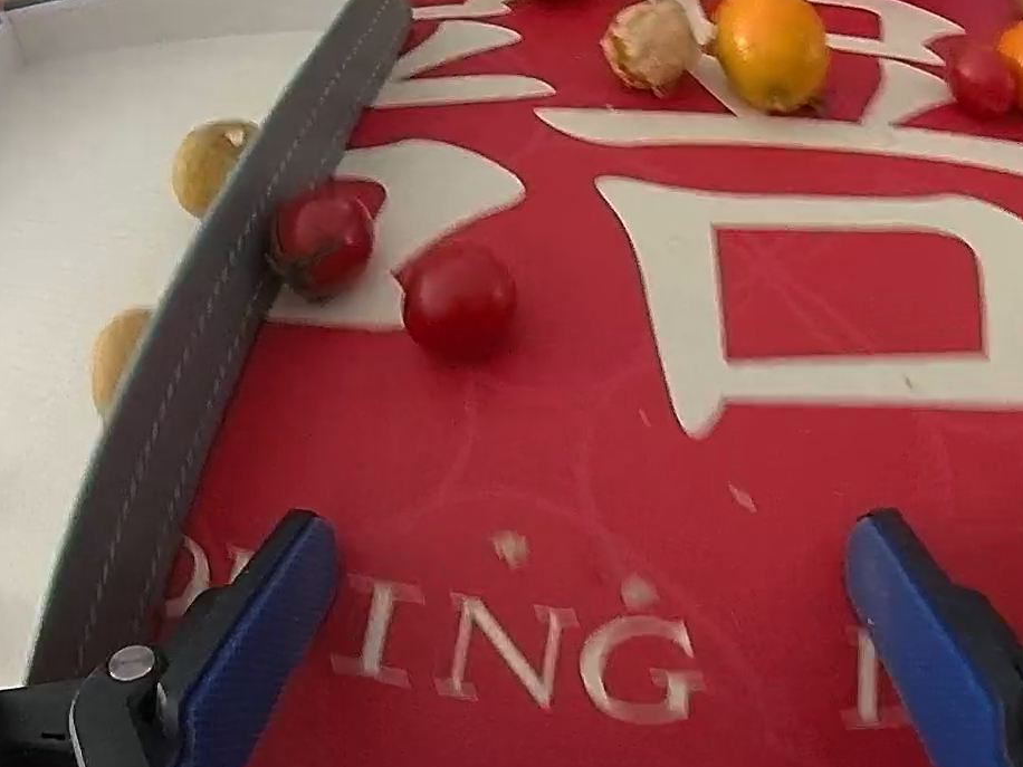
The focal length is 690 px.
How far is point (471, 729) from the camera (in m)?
0.100
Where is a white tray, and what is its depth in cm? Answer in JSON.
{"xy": [20, 211], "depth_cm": 16.5}
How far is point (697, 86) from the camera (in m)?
0.192
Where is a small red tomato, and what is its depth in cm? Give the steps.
Location: (460, 291)
Opposite edges: (456, 242), (463, 359)
Span in pixels = sqrt((463 - 456)^2 + (359 - 242)^2) = 117 px
Real span ≈ 2.3 cm
Depth = focal length * real span / span in pixels = 690 * 2.3 / 117 = 13.6 cm
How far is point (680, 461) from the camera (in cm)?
12.7
